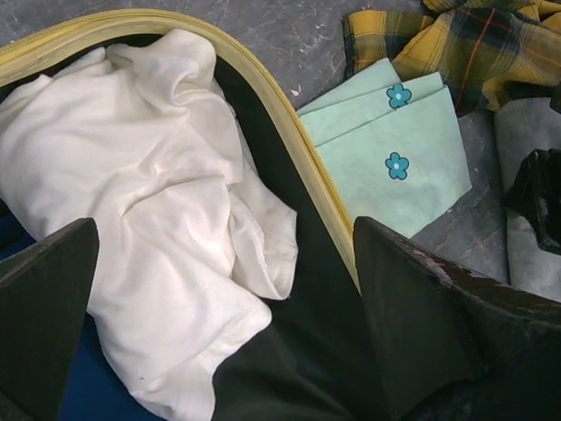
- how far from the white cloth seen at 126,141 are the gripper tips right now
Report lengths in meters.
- The white cloth seen at 126,141 is 0.128 m away.
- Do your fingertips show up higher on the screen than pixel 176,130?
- No.
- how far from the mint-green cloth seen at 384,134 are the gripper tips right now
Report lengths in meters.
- The mint-green cloth seen at 384,134 is 0.305 m away.
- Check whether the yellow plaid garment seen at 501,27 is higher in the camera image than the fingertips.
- Yes.
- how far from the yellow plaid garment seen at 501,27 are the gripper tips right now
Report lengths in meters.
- The yellow plaid garment seen at 501,27 is 0.425 m away.
